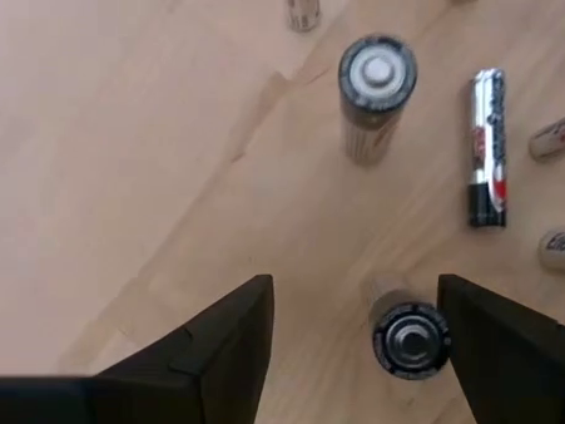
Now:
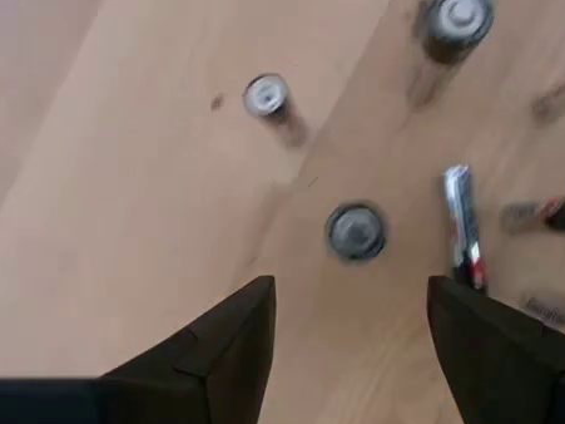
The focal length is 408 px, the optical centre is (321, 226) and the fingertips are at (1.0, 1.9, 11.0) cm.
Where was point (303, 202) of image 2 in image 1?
[306, 98]
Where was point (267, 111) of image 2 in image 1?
out of view
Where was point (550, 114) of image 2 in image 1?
out of view
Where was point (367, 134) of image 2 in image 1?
[392, 25]
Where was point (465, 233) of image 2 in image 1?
[492, 145]
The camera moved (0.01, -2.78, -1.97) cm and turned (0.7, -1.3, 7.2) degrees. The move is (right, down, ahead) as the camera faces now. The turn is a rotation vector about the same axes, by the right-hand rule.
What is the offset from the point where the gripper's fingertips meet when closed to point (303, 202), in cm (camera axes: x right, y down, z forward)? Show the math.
In image 1: (306, 98)
Lens distortion: small
Without the rotation = (306, 98) rotated by (-0.7, 1.3, -7.2) degrees = (300, 106)
Disparity in y = 106 - 202 = -96 px
Pixels from centre = 106 - 226 = -120 px
Depth = (focal length * move down - pixels from centre * move ahead) / disparity = (408 * (-2.78) - (-120) * (-1.97)) / (-96) = (-1134.24 - 236.4) / (-96) = -1370.64 / (-96) = 14.3 cm
Right of the camera = (x - centre x) * depth / focal length = (303 - 321) * 14.3 / 408 = -0.6 cm
Down from the camera = (y - centre y) * depth / focal length = (202 - 226) * 14.3 / 408 = -0.8 cm
Offset = (right, down, depth) - fingertips = (-0.6, -0.8, 14.3) - (1.0, 1.9, 11.0) = (-1.6, -2.7, 3.3) cm
Would closing now pinch that exact spot? no
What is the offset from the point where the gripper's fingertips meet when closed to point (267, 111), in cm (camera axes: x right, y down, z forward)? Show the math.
In image 1: out of view, so can't triangulate
Estimated depth: about 9.8 cm
Right of the camera = (x - centre x) * depth / focal length = (267 - 321) * 9.8 / 408 = -1.3 cm
Down from the camera = (y - centre y) * depth / focal length = (111 - 226) * 9.8 / 408 = -2.8 cm
Offset = (right, down, depth) - fingertips = (-1.3, -2.8, 9.8) - (1.0, 1.9, 11.0) = (-2.3, -4.7, -1.2) cm
Would closing now pinch that exact spot? no
